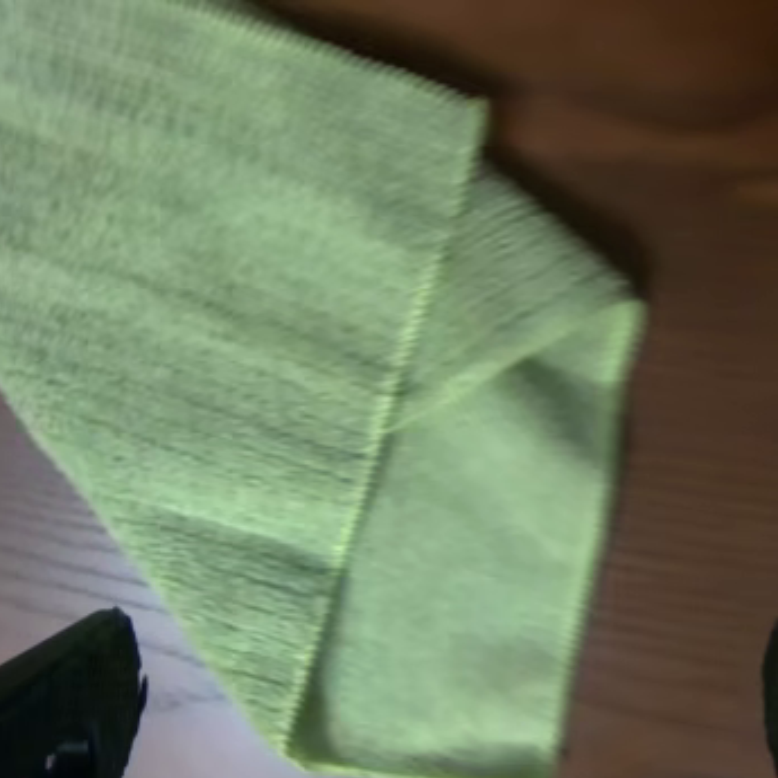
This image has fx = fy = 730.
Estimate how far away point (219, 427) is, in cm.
22.8
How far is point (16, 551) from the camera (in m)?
0.24
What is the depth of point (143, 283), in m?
0.22
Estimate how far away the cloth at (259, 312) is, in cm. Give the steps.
Real span ≈ 16.6 cm
Edge pixels: (59, 466), (479, 146)
Span in the image = √((479 − 59)² + (466 − 146)²) = 528 px
Distance = focal length × real span / span in the image = 730 × 16.6 / 528 = 23.0 cm
